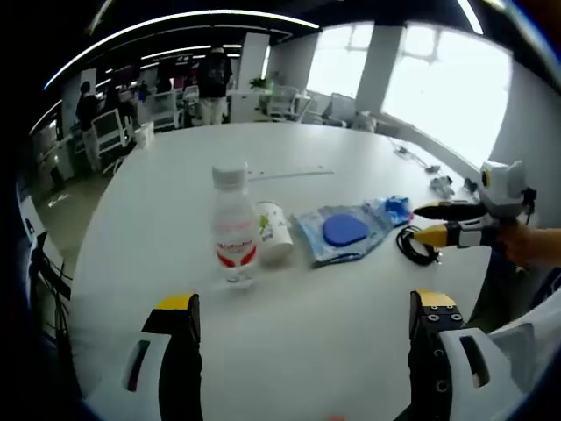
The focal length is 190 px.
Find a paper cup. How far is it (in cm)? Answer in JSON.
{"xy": [275, 241], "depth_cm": 25.7}
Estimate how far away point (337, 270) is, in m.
0.299
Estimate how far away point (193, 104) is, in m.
2.229
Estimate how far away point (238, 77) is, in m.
4.069
